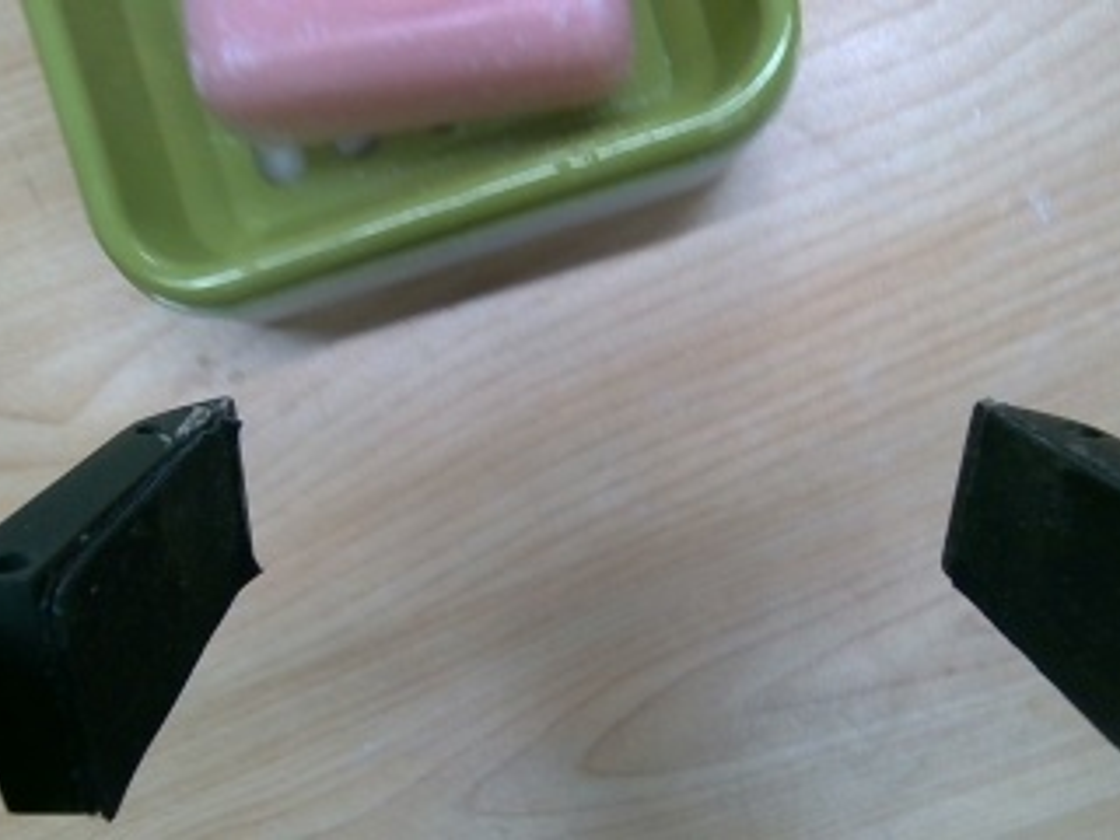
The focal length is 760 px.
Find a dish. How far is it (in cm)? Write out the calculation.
Position in the image: (477, 194)
Endpoints: (71, 159), (729, 159)
Apparent size = 729 - 71 = 658 px
Actual size ~ 11.6 cm
Depth = focal length * actual size / apparent size = 760 * 11.6 / 658 = 13.4 cm
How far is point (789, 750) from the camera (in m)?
0.167
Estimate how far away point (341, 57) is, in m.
0.125
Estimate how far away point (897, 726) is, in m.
0.165
